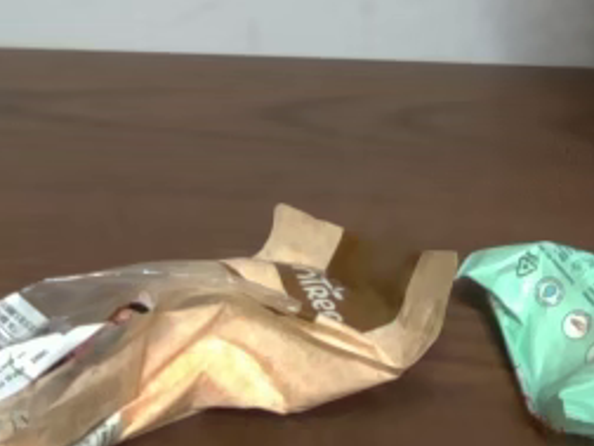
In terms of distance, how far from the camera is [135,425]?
0.29 m

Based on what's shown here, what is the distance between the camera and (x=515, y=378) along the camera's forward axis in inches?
12.89

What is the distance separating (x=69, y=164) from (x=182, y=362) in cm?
22.5

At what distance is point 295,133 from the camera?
1.659 ft

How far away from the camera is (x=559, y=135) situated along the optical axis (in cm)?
50.7

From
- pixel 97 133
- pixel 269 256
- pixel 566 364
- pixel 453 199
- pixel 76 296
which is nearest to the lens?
pixel 76 296

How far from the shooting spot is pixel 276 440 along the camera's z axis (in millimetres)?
302

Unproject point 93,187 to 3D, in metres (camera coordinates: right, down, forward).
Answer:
(-0.118, -0.021, 0.448)

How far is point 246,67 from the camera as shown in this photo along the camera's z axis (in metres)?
0.59

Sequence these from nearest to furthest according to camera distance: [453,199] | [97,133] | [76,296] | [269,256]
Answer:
[76,296], [269,256], [453,199], [97,133]

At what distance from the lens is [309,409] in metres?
0.31

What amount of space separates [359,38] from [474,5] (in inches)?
3.68

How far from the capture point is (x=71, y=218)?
0.42m

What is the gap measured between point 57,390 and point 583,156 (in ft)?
1.18

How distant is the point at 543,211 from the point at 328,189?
4.86 inches

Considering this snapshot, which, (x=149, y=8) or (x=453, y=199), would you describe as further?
(x=149, y=8)

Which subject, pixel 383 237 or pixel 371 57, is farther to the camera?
pixel 371 57

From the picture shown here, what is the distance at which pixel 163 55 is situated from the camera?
1.994ft

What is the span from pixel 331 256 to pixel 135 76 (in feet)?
0.93

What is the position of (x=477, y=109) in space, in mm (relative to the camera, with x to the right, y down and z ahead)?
(128, -81, 536)

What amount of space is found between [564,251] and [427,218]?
10.8 cm

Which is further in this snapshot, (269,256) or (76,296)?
(269,256)

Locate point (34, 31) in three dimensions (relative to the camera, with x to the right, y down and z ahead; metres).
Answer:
(-0.210, -0.153, 0.611)
